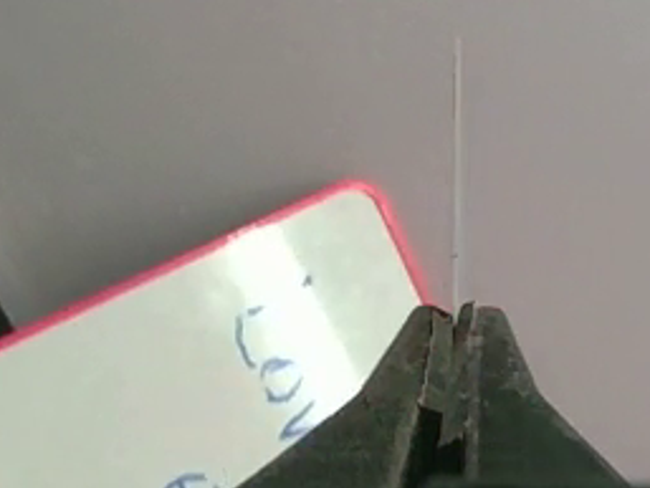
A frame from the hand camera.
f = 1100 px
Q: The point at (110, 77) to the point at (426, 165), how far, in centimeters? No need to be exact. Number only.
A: 21
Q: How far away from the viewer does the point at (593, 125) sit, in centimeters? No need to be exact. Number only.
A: 69
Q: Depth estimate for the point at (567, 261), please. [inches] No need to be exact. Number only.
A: 28
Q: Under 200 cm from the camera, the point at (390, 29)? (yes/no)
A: yes
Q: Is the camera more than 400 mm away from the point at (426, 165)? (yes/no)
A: yes
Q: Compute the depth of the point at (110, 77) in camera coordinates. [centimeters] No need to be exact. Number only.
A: 74
